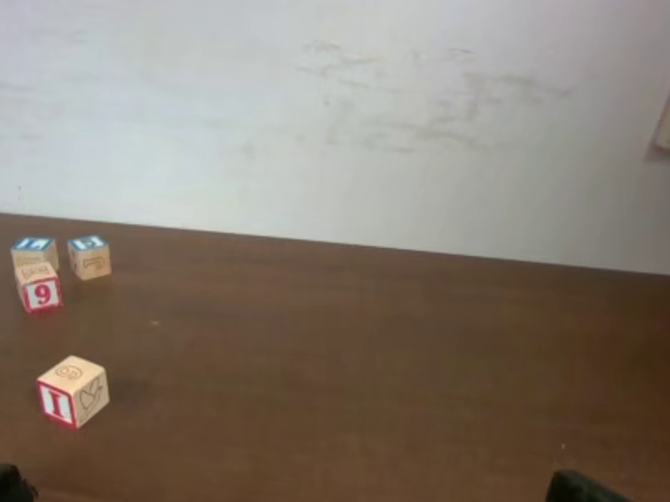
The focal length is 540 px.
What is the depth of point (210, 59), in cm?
53.9
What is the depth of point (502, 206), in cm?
58.7
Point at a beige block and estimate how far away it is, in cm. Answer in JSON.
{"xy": [72, 384], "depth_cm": 33.1}
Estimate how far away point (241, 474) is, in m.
0.32
